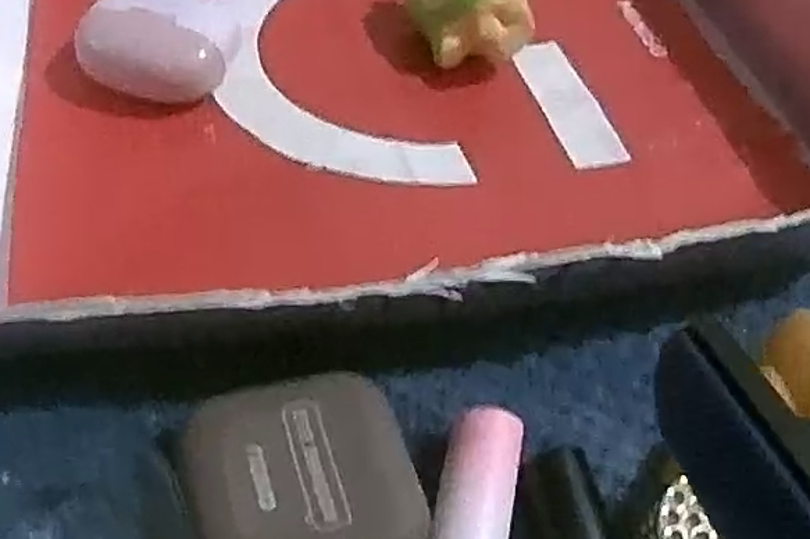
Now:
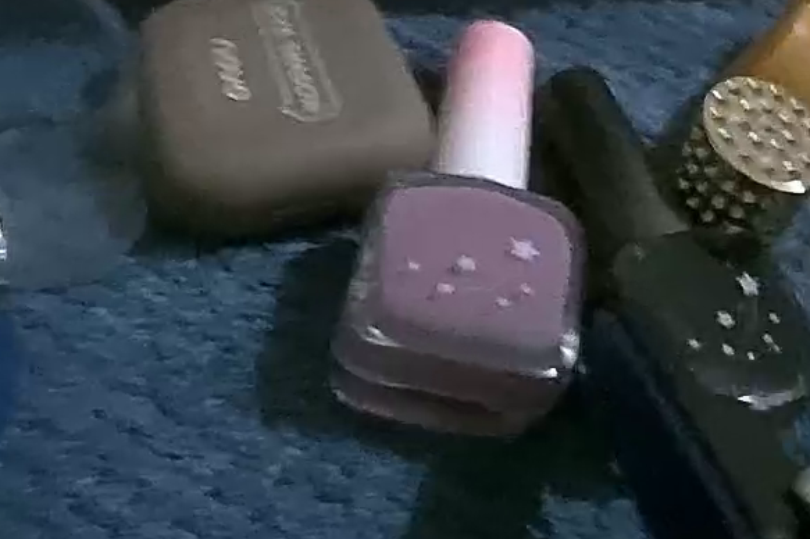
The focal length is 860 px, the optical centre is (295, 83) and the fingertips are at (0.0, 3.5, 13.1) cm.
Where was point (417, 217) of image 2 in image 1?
out of view
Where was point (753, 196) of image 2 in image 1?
out of view
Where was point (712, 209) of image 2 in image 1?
out of view
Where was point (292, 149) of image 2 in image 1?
out of view
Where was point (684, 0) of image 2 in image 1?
[671, 323]
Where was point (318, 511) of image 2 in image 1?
out of view
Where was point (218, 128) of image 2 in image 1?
out of view
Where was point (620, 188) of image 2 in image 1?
out of view
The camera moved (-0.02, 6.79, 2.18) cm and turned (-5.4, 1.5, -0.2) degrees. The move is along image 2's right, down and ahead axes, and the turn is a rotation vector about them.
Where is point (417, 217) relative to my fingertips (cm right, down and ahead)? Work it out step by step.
In image 1: out of view, so can't triangulate
Depth ≈ 13.1 cm
Right of the camera = (x − centre x) × depth ÷ focal length = (417 − 295) × 13.1 ÷ 860 = 1.9 cm
Down from the camera = (y − centre y) × depth ÷ focal length = (217 − 83) × 13.1 ÷ 860 = 2.0 cm
Offset = (right, down, depth) − fingertips = (1.9, 2.0, 13.1) − (0.0, 3.5, 13.1) = (1.9, -1.5, 0.0) cm
Would the fingertips close on that exact spot? maybe
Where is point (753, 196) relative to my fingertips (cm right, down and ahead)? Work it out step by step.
In image 1: out of view, so can't triangulate
Depth ≈ 13.0 cm
Right of the camera ≈ 7.8 cm
Down from the camera ≈ 1.9 cm
Offset = (right, down, depth) − fingertips = (7.8, 1.9, 13.0) − (0.0, 3.5, 13.1) = (7.8, -1.6, -0.1) cm
Would the fingertips close on that exact spot? no
